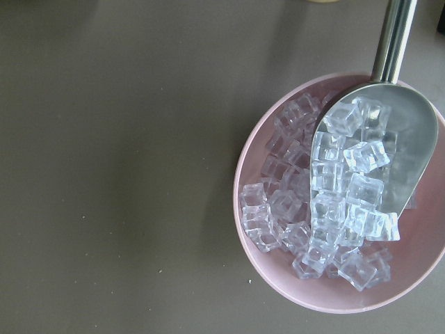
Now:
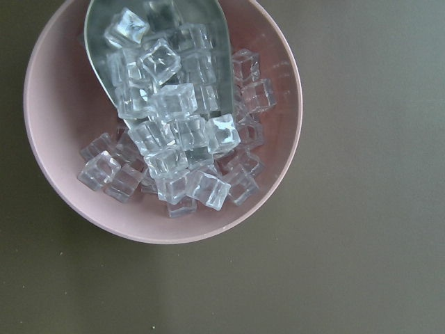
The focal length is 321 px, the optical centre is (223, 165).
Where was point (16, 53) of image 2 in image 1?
[190, 78]
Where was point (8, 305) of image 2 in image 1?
[90, 305]
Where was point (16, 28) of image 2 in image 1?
[198, 56]
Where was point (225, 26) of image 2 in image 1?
[430, 149]
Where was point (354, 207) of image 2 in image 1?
[420, 303]
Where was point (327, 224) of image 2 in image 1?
[395, 312]
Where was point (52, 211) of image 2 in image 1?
[167, 229]
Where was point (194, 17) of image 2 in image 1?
[399, 128]
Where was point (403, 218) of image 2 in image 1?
out of view
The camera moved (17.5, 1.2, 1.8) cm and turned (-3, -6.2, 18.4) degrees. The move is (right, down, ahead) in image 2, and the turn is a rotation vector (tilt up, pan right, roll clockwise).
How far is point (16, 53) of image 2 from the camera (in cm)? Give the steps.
Match in image 1: (190, 78)
Lens distortion: small
With the camera's turn undone = (190, 78) rotated by (3, 6.2, -18.4) degrees = (195, 70)
Shift in x = 195 - 16 = 179 px
Pixels from centre = 195 - 223 = -28 px
Depth = (focal length * move right - pixels from centre * move ahead) / shift = (321 * 17.5 - (-28) * 1.8) / 179 = (5617.5 - (-50.4)) / 179 = 5667.9 / 179 = 31.7 cm
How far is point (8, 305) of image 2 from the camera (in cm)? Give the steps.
Match in image 1: (90, 305)
Lens distortion: small
With the camera's turn undone = (90, 305) rotated by (3, 6.2, -18.4) degrees = (176, 309)
Shift in x = 176 - 8 = 168 px
Pixels from centre = 176 - 223 = -47 px
Depth = (focal length * move right - pixels from centre * move ahead) / shift = (321 * 17.5 - (-47) * 1.8) / 168 = (5617.5 - (-84.6)) / 168 = 5702.1 / 168 = 33.9 cm
